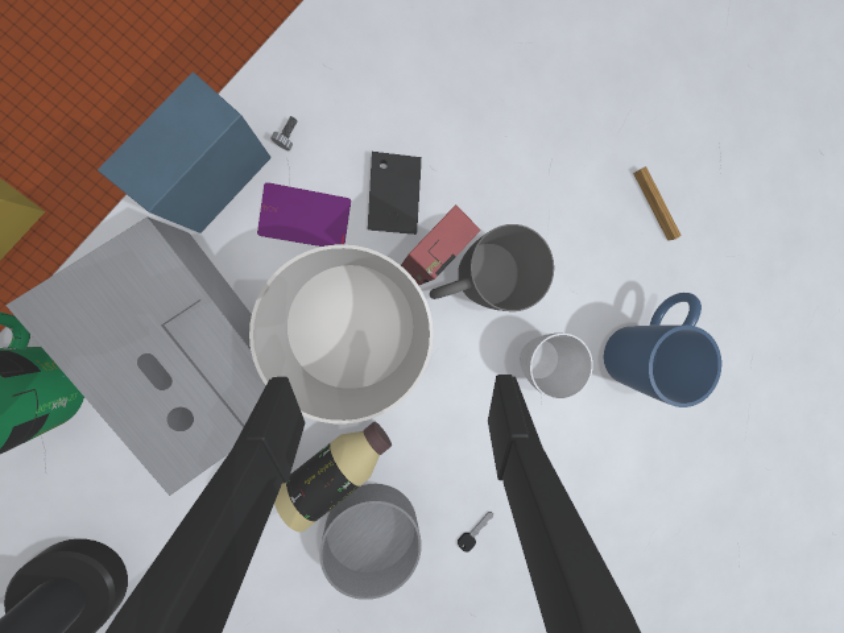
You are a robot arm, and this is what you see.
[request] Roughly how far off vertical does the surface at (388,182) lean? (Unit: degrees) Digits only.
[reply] 90
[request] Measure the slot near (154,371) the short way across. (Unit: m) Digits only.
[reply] 0.015
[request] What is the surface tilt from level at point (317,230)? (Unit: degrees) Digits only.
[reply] 0
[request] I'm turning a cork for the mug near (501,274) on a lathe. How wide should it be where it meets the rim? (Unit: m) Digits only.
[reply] 0.076
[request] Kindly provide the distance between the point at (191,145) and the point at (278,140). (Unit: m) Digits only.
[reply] 0.085
